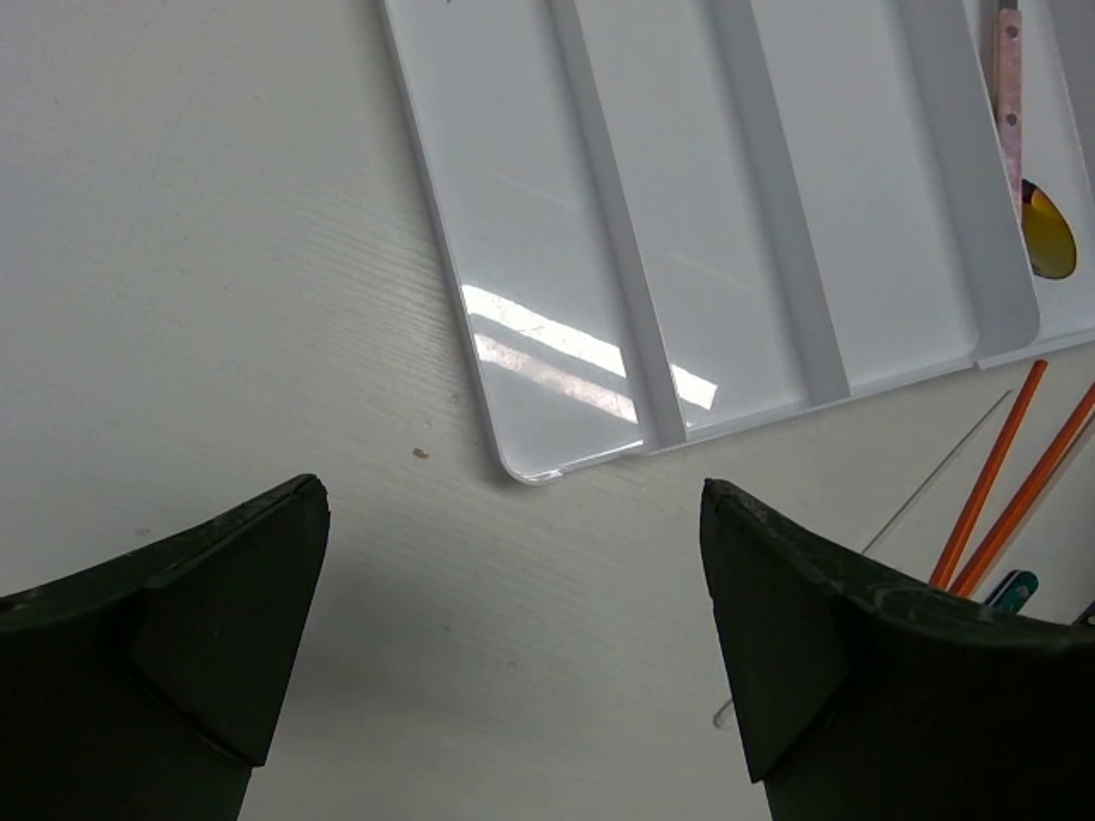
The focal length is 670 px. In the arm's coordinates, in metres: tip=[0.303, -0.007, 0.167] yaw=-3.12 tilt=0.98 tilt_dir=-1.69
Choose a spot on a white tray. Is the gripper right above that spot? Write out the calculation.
White tray: at (685, 223)
Spot straight below the gripper: (455, 480)
Offset right in the image: about 0.107 m
Offset up in the image: about 0.124 m
Image right, in the arm's axes = (cos(yaw), sin(yaw)) = (cos(-3.12), sin(-3.12)) = (-1.000, -0.022)
Image up, in the arm's axes = (-sin(yaw), cos(yaw)) = (0.022, -1.000)
Move = offset right * image right + offset up * image up = 0.107 * (-1.000, -0.022) + 0.124 * (0.022, -1.000) = (-0.104, -0.126) m
Target = tip + move = (0.303, -0.007) + (-0.104, -0.126) = (0.199, -0.133) m
Length of the move = sqrt((-0.104)^2 + (-0.126)^2) = 0.163 m
Lined up (within 0.02 m)? 0.163 >= 0.02, so no
